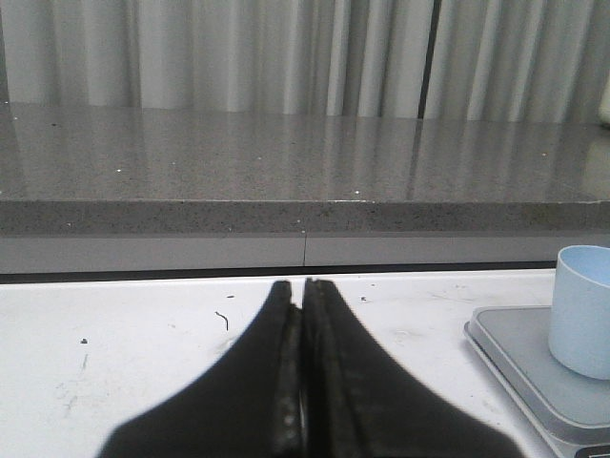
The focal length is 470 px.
**From this vantage point, how far off is the surface at (x=124, y=362)? Tell me briefly.**
400 millimeters.

**depth from camera for the surface at (x=130, y=325)
Tell me briefly.**
449 millimeters, roughly.

**Does the camera see the surface at (x=421, y=284) from a shorter distance than the surface at (x=268, y=169)? (Y/N)**
Y.

**How far does the camera sit from the surface at (x=251, y=190)? Tell me briefly.**
Roughly 558 millimeters from the viewpoint.

**Let me know the depth of the surface at (x=437, y=432). Tell me briefly.**
I'd estimate 57 millimeters.

